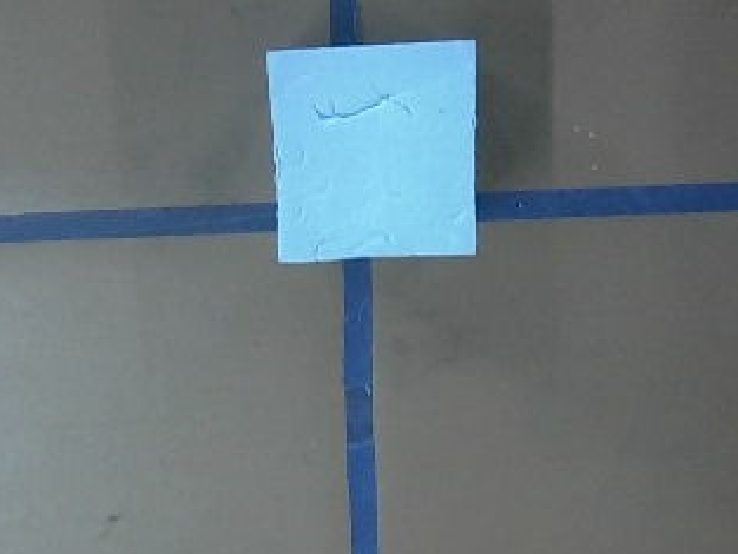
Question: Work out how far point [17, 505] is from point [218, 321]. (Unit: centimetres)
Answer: 10.4 centimetres.

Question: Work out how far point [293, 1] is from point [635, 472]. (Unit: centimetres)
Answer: 20.7 centimetres.

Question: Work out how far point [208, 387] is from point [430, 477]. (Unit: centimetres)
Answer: 8.8 centimetres.

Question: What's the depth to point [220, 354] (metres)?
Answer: 0.391 metres.

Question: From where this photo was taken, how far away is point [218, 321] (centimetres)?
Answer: 38.9 centimetres.

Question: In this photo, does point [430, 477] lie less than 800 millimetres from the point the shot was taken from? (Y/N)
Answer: Y.

